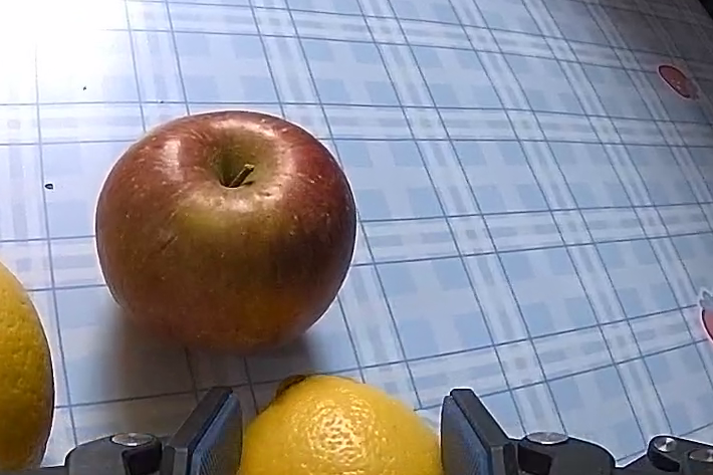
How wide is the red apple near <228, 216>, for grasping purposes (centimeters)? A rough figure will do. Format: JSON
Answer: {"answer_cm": 6}
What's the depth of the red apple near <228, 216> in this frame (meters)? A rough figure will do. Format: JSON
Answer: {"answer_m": 0.16}
